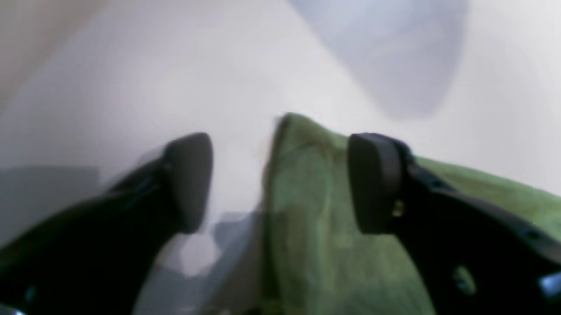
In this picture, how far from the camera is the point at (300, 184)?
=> 0.127 m.
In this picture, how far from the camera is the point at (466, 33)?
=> 0.176 m.
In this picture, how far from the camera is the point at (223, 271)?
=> 0.121 m.
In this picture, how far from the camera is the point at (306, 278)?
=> 0.128 m.
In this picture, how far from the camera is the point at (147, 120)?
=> 0.116 m.
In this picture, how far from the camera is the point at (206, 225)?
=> 0.120 m.
